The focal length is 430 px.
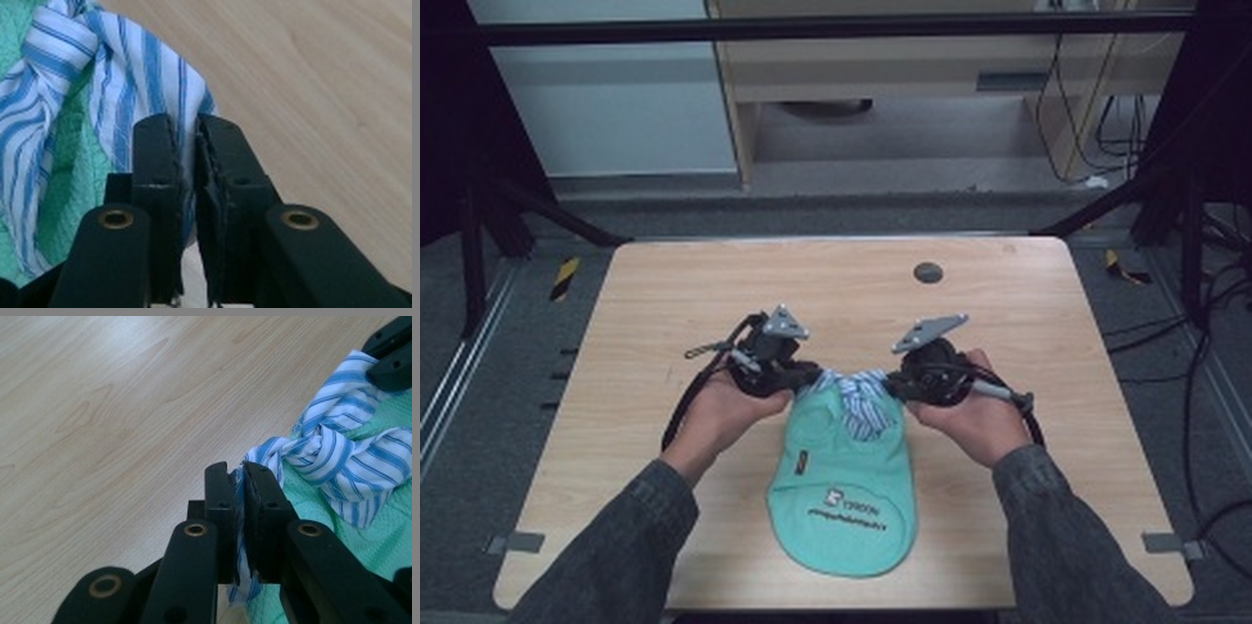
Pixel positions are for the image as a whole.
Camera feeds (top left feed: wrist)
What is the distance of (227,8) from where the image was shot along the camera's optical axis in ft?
0.766

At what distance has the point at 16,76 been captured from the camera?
0.339 feet

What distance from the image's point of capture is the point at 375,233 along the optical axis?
0.199 m

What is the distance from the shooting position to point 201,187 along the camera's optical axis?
87 mm

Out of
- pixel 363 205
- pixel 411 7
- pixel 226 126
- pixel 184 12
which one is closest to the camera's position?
pixel 226 126

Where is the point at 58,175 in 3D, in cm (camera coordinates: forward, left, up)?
(10.4, 3.7, -0.6)

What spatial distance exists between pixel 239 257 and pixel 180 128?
0.030 metres

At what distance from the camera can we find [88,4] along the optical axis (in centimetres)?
10.7

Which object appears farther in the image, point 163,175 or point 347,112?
point 347,112

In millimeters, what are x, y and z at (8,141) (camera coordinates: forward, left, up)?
(96, 46, 3)

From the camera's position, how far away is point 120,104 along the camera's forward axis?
96mm

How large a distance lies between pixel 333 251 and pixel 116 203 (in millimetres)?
34

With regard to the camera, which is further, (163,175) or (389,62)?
(389,62)

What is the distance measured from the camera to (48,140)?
97 millimetres

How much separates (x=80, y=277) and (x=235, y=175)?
0.103ft

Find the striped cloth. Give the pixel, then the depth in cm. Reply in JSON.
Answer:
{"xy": [64, 54], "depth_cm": 9.6}

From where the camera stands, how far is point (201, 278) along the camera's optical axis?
0.589ft

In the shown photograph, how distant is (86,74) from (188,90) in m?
0.028
